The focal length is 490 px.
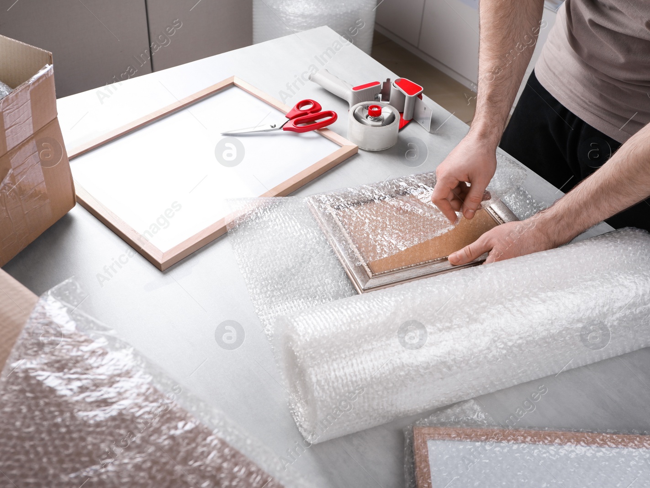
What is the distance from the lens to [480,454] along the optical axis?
623mm

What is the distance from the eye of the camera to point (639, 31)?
977 mm

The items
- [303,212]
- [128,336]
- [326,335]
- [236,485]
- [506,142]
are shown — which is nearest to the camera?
[236,485]

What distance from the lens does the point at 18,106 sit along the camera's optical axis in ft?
2.25

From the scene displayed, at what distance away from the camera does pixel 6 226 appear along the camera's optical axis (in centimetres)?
77

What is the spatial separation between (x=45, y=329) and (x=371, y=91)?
3.08 feet

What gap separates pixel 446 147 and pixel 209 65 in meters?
0.66

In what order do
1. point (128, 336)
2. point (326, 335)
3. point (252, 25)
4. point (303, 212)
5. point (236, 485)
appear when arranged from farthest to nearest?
point (252, 25) > point (303, 212) > point (128, 336) > point (326, 335) > point (236, 485)

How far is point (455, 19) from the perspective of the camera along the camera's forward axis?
286 cm

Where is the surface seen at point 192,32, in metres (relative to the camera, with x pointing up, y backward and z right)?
(1.11, -2.55, -0.69)

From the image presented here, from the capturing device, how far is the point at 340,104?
1.23m

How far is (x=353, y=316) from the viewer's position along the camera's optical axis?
63 cm

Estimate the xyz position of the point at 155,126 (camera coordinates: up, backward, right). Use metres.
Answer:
(0.26, -1.08, -0.38)

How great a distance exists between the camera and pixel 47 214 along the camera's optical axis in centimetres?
84

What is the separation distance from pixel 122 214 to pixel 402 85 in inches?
28.0

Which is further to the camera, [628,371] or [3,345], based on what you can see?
[628,371]

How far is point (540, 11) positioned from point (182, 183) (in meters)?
0.87

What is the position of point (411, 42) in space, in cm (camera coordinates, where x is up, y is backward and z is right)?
(135, -327, 58)

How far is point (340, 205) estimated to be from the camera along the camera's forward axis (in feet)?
3.10

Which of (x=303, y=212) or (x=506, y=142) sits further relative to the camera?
(x=506, y=142)

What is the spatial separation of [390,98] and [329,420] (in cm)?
84

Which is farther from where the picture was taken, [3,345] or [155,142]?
[155,142]

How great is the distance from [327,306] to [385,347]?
3.7 inches
